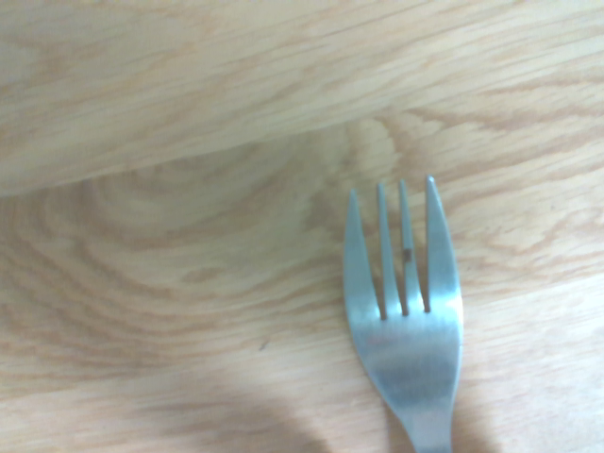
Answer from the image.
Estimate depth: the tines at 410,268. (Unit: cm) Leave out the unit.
14
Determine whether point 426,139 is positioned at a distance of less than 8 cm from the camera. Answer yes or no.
No.
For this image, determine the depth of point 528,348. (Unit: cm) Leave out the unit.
14
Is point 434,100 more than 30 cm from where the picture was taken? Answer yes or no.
No.
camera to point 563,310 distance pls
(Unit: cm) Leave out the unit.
14
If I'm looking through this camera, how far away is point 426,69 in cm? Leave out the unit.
14
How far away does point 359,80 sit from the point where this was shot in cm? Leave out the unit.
14
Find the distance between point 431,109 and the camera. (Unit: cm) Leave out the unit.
14
